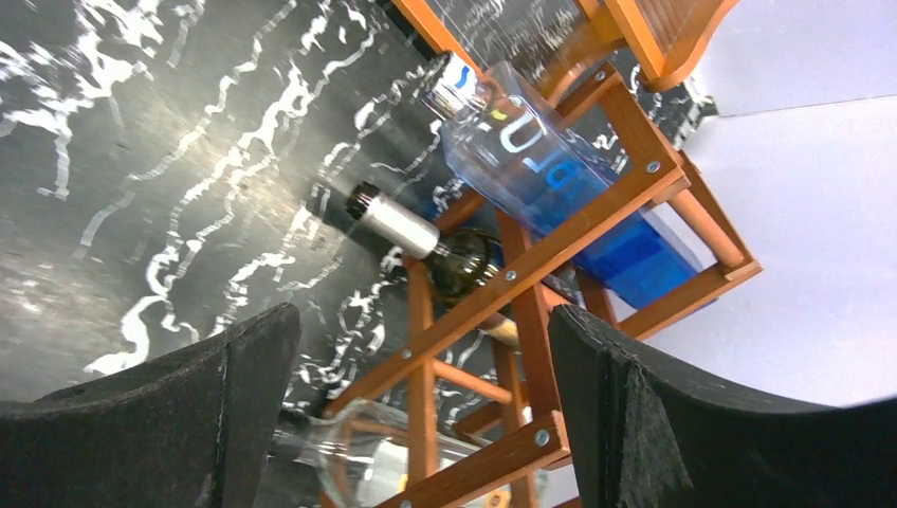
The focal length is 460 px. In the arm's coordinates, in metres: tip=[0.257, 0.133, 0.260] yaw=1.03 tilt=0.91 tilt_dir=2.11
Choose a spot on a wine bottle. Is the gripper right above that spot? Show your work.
Wine bottle: at (459, 254)
Spot straight below the gripper: (271, 253)
Error right in the image ≈ 0.119 m
Error up in the image ≈ 0.000 m
Image right, in the arm's axes = (cos(yaw), sin(yaw)) = (cos(1.03), sin(1.03)) = (0.515, 0.857)
Image up, in the arm's axes = (-sin(yaw), cos(yaw)) = (-0.857, 0.515)
Move = error right · image right + error up · image up = 0.119 · (0.515, 0.857) + 0.000 · (-0.857, 0.515) = (0.061, 0.102) m
Goal = tip + move = (0.257, 0.133) + (0.061, 0.102) = (0.318, 0.235) m
Length of the move = √(0.061² + 0.102²) = 0.119 m
Lined up (within 0.02 m)? 0.119 ≥ 0.02, so no
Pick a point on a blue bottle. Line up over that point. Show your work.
Blue bottle: at (536, 169)
Spot straight below the gripper: (271, 253)
Error right in the image ≈ 0.122 m
Error up in the image ≈ 0.057 m
Image right, in the arm's axes = (cos(yaw), sin(yaw)) = (cos(1.03), sin(1.03)) = (0.515, 0.857)
Image up, in the arm's axes = (-sin(yaw), cos(yaw)) = (-0.857, 0.515)
Move = error right · image right + error up · image up = 0.122 · (0.515, 0.857) + 0.057 · (-0.857, 0.515) = (0.014, 0.134) m
Goal = tip + move = (0.257, 0.133) + (0.014, 0.134) = (0.271, 0.267) m
Length of the move = √(0.014² + 0.134²) = 0.135 m
Already lined up (within 0.02 m)? 0.135 ≥ 0.02, so no
